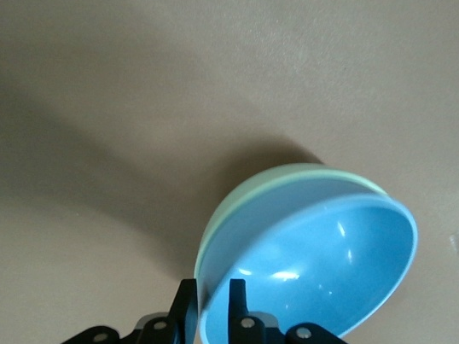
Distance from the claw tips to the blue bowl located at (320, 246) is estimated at 11 cm.
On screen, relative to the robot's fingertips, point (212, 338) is lower.
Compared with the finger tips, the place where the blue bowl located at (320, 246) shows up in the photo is higher.
